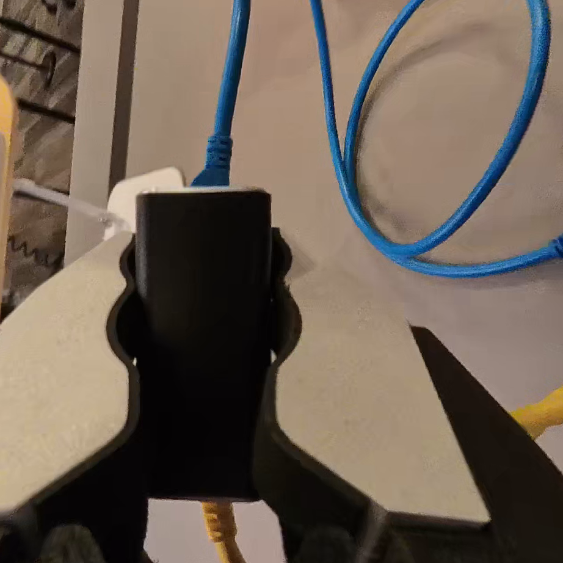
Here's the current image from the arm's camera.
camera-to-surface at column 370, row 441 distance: 74 millimeters
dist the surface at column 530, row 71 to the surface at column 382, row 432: 214 millimeters
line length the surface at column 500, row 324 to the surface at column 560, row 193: 64 millimeters
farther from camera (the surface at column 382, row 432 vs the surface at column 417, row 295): The surface at column 417, row 295
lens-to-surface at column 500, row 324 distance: 253 millimeters
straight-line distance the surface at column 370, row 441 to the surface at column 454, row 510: 13 millimeters
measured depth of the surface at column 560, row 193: 241 millimeters
